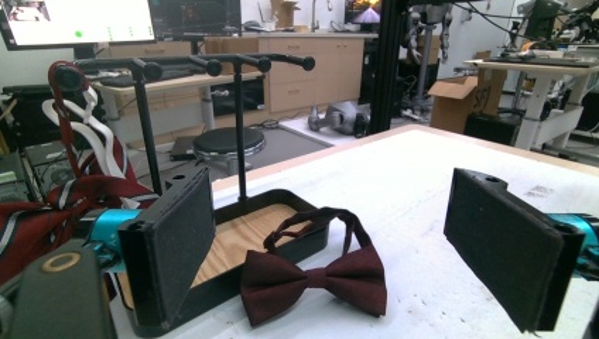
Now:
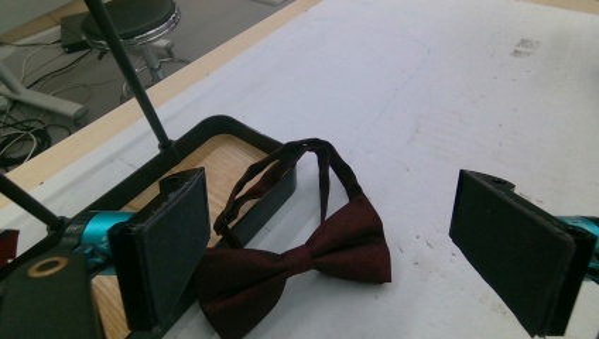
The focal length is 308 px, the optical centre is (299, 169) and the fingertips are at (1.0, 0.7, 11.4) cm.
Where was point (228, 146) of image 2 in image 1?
[283, 211]
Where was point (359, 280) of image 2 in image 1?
[359, 307]
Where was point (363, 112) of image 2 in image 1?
[390, 210]
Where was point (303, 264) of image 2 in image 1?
[318, 278]
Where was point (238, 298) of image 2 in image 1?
[266, 292]
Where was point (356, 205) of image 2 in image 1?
[366, 251]
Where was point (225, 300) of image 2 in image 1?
[258, 290]
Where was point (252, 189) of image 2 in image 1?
[293, 232]
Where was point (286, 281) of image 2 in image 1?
[304, 291]
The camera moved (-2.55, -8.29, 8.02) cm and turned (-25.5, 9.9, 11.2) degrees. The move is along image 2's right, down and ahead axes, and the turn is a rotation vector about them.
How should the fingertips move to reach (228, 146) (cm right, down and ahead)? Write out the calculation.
Match in image 1: (283, 211)
Lens distortion: small
With the camera's turn undone = (283, 211) rotated by (25.5, -9.9, -11.2) degrees = (221, 79)
Disparity in y = 79 - 146 = -67 px
Pixels from centre = 79 - 169 = -90 px
Depth = (focal length * move down - pixels from centre * move ahead) / disparity = (308 * (-8.29) - (-90) * 8.02) / (-67) = (-2553.32 - (-721.8)) / (-67) = -1831.52 / (-67) = 27.3 cm
Right of the camera = (x - centre x) * depth / focal length = (228 - 299) * 27.3 / 308 = -6.3 cm
Down from the camera = (y - centre y) * depth / focal length = (146 - 169) * 27.3 / 308 = -2.0 cm
From the fingertips = (right, down, depth) - fingertips = (-6.3, -2.0, 27.3) - (1.0, 0.7, 11.4) = (-7.3, -2.7, 15.9) cm
Between the fingers? no
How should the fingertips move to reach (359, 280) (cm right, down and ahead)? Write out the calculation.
Match in image 1: (359, 307)
Lens distortion: small
With the camera's turn undone = (359, 307) rotated by (25.5, -9.9, -11.2) degrees = (312, 153)
Disparity in y = 153 - 280 = -127 px
Pixels from centre = 153 - 169 = -16 px
Depth = (focal length * move down - pixels from centre * move ahead) / disparity = (308 * (-8.29) - (-16) * 8.02) / (-127) = (-2553.32 - (-128.32)) / (-127) = -2425 / (-127) = 19.1 cm
Right of the camera = (x - centre x) * depth / focal length = (359 - 299) * 19.1 / 308 = 3.7 cm
Down from the camera = (y - centre y) * depth / focal length = (280 - 169) * 19.1 / 308 = 6.9 cm
From the fingertips = (right, down, depth) - fingertips = (3.7, 6.9, 19.1) - (1.0, 0.7, 11.4) = (2.7, 6.2, 7.7) cm
Between the fingers? no
